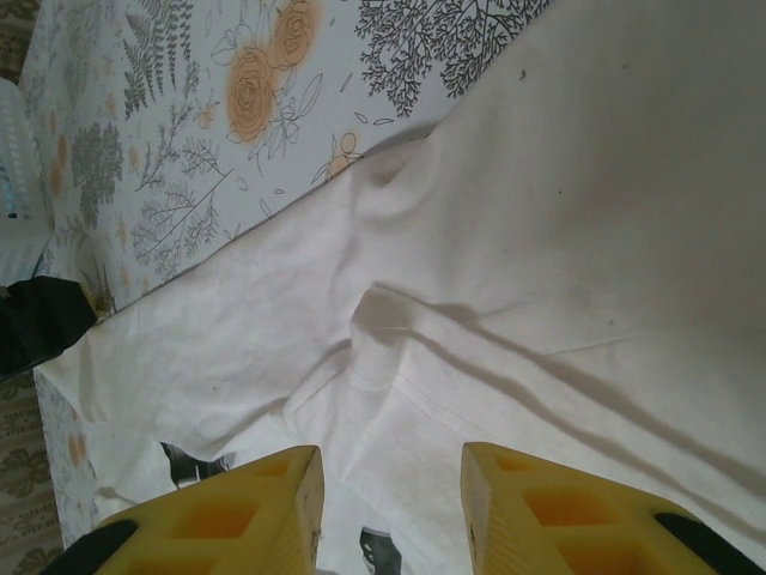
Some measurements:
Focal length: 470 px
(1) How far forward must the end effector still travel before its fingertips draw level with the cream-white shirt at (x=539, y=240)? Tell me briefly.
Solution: Around 0.060 m forward.
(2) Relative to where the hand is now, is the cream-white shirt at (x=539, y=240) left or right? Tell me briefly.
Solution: Right, that's it.
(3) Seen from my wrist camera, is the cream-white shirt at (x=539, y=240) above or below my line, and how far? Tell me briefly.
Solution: Just 0.026 m up.
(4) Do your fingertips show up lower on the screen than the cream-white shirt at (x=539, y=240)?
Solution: Yes.
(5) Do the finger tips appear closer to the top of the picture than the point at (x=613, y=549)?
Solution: Yes.
